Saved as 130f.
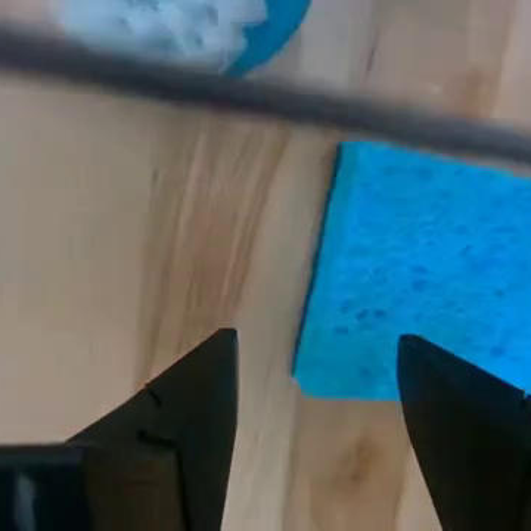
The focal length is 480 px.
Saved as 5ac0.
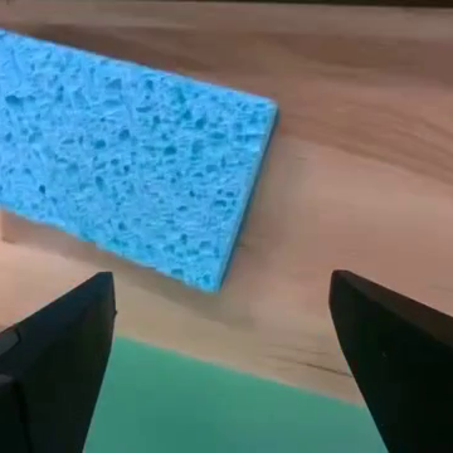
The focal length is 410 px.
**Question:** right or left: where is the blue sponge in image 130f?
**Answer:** right

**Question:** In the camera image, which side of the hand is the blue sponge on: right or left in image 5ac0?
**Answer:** left

